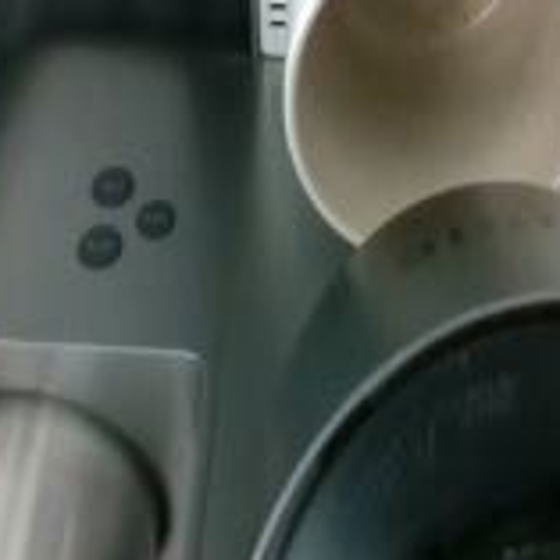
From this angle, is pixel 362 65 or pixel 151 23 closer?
pixel 362 65

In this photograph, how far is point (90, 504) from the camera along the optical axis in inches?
12.51

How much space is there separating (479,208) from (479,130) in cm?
16.2

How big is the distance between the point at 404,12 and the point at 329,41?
0.140 feet

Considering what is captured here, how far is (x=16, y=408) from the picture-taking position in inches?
12.83

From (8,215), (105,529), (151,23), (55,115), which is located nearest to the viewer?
(105,529)

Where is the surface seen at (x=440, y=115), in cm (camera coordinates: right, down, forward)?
(6.1, -4.2, 33.4)

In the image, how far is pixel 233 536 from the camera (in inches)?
10.49

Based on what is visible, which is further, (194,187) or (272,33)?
(272,33)

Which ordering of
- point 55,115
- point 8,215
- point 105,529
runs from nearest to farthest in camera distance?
point 105,529 → point 8,215 → point 55,115

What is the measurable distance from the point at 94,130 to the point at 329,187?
11.4 cm

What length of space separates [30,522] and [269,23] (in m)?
0.167

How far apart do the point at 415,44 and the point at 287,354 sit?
10.9cm

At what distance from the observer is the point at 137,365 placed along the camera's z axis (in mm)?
310

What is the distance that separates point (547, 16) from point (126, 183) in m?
0.163

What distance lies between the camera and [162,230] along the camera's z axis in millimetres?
334

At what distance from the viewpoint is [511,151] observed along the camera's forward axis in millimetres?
305

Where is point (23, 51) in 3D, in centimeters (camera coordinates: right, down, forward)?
(-11.6, -6.8, 40.3)

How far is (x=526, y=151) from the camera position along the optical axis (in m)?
0.299

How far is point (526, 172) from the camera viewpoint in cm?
29.5

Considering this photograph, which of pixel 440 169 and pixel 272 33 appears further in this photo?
pixel 272 33

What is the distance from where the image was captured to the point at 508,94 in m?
0.318

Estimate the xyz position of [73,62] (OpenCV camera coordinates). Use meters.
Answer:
(-0.090, -0.063, 0.388)
